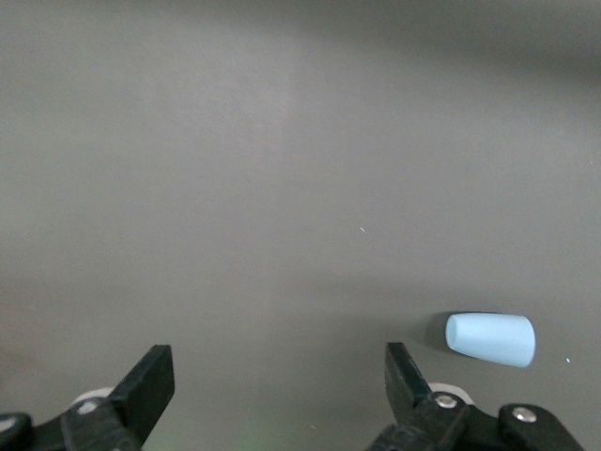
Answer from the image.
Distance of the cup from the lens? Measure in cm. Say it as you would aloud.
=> fifty-three centimetres
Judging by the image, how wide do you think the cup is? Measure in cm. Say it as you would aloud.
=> seven centimetres
